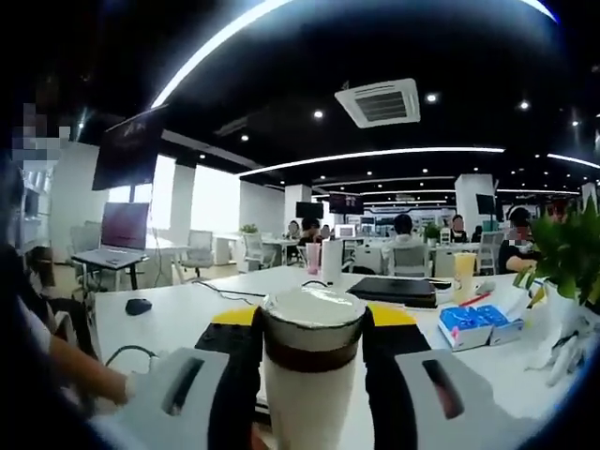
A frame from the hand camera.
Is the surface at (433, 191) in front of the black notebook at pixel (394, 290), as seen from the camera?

no

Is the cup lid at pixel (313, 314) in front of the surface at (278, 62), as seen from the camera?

yes

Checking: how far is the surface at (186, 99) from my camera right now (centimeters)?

~225.2 cm

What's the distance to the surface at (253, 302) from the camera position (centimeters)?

~62.5 cm

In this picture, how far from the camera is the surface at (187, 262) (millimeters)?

~2579 mm

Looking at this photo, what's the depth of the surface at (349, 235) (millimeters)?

~3182 mm

